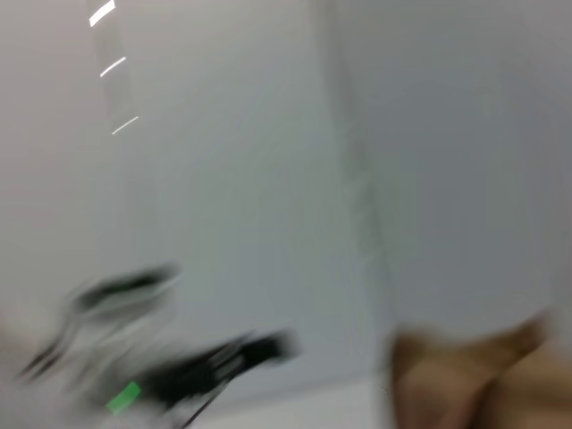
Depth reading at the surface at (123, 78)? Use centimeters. 89.7
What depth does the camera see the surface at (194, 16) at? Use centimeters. 94.2
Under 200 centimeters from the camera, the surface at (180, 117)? Yep
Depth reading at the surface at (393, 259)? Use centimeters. 99.1
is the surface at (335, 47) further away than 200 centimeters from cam Nope
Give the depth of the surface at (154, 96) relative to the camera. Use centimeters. 91.3
